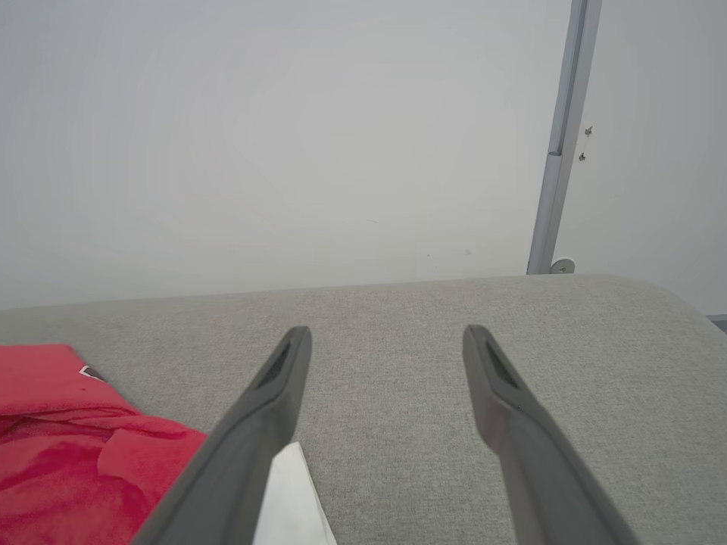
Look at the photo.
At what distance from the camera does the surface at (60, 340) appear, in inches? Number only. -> 16
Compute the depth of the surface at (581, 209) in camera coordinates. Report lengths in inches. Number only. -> 26
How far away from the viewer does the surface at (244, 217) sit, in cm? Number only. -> 58
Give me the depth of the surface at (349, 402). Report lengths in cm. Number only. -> 31
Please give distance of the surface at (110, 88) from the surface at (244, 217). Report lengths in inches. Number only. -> 9
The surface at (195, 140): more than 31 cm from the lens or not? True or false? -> true
